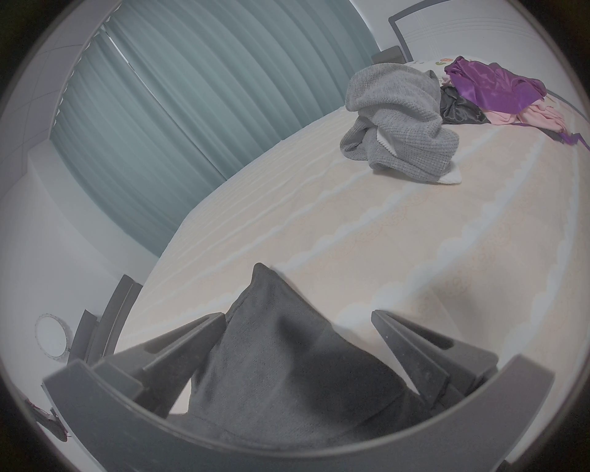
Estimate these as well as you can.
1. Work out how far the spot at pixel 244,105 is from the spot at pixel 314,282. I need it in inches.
~53.6 in
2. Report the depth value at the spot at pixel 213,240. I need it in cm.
Close to 34.8 cm.
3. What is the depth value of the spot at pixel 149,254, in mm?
It's about 1757 mm away.
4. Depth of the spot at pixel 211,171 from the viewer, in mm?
1243 mm, roughly.
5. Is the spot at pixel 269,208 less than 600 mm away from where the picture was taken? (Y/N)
Y.
